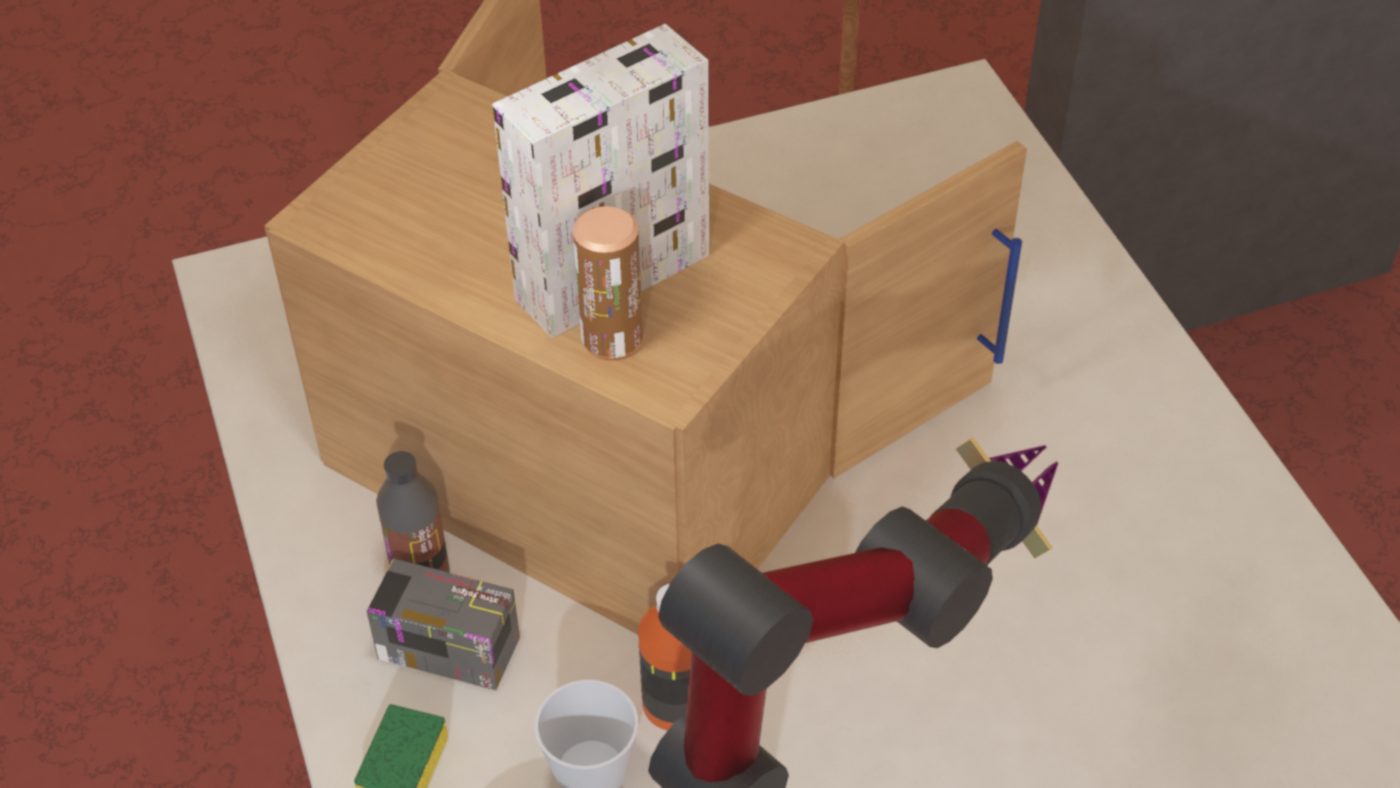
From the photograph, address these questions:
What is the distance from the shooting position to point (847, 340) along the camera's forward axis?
1.85 metres

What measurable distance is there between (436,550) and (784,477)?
342 mm

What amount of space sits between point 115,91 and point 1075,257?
6.993 feet

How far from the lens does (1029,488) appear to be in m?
1.62

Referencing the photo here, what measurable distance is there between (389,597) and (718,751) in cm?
44.2

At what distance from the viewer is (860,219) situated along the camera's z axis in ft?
7.42

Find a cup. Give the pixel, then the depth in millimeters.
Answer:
[587, 734], 1789 millimeters

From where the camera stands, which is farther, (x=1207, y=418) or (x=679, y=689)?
(x=1207, y=418)

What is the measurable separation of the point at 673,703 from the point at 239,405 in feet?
2.04

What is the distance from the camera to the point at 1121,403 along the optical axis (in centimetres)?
206.9

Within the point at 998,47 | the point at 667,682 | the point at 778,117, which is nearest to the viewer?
the point at 667,682

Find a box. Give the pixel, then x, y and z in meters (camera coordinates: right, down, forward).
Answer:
[605, 157], at (-0.076, -0.191, 1.577)

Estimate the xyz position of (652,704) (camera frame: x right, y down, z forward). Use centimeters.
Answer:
(-4.3, 28.4, 178.5)

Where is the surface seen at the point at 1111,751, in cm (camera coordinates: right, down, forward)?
(37.7, 32.8, 178.7)

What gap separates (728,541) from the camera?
1.82 metres

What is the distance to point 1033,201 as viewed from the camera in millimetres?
2279

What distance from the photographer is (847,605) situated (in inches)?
57.08

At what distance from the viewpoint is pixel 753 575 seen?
4.654 ft

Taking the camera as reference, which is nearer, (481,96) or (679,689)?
(679,689)
